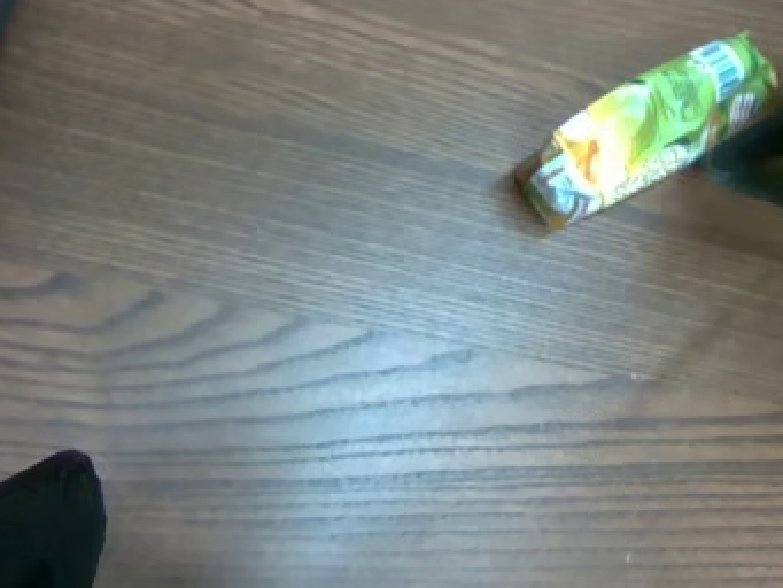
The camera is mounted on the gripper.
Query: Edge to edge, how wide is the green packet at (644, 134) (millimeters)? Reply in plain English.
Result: In reality, the green packet at (644, 134) is 50 mm wide.
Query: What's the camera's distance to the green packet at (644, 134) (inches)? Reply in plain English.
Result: Relative to the camera, the green packet at (644, 134) sits at a depth of 13.9 in.
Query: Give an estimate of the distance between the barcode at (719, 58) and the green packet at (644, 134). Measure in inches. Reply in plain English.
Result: Taking depth into account, the barcode at (719, 58) and the green packet at (644, 134) are 2.6 in apart.
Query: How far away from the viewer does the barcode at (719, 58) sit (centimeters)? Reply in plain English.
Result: Seen from the camera, the barcode at (719, 58) lies at a depth of 38.0 cm.
